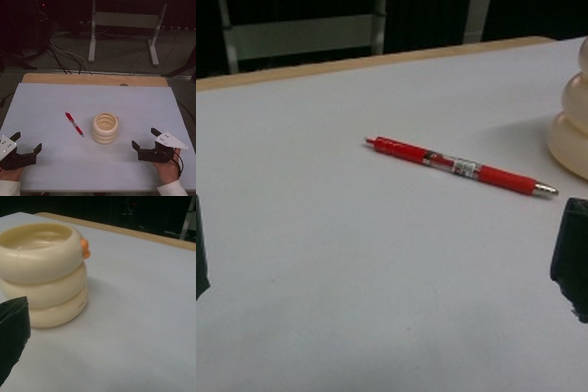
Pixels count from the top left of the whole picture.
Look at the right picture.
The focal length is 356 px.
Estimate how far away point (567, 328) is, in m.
0.173
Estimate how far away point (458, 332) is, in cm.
17.1
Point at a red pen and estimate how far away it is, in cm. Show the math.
Pixel: (461, 165)
Endpoints: (366, 140), (558, 195)
Size in pixels = √((558 − 366)² + (195 − 140)²) = 200 px
Real size ≈ 14.9 cm
Depth = focal length × real size ÷ size in pixels = 356 × 14.9 ÷ 200 = 26.5 cm
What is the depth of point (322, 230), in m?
0.224
